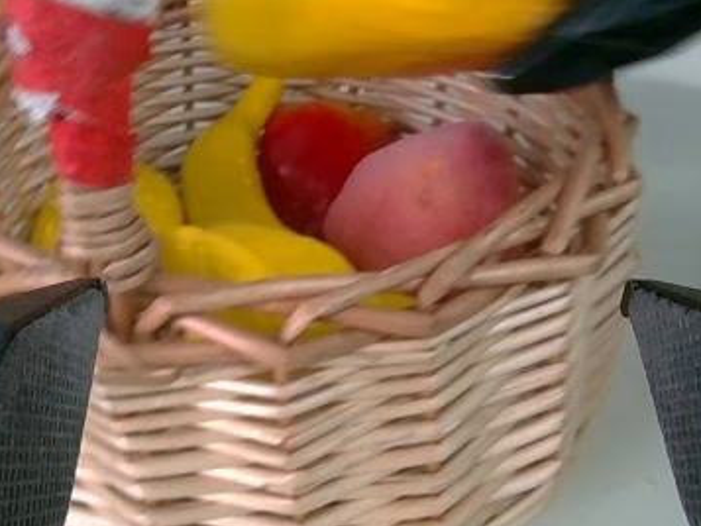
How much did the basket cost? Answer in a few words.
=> Can't tell from the photo.
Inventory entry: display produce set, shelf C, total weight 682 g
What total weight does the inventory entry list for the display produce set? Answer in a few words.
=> 682 g
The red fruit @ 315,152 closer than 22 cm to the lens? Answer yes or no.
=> no
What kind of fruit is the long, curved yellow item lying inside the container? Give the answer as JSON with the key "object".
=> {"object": "banana"}
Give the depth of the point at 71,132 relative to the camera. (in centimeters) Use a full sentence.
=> The z-distance from the camera to the point at 71,132 is 12.1 cm.
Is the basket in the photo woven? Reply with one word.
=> Yes
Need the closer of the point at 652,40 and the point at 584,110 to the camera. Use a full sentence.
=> Looking at the point at 652,40 and the point at 584,110, the camera sits closer to the point at 652,40.
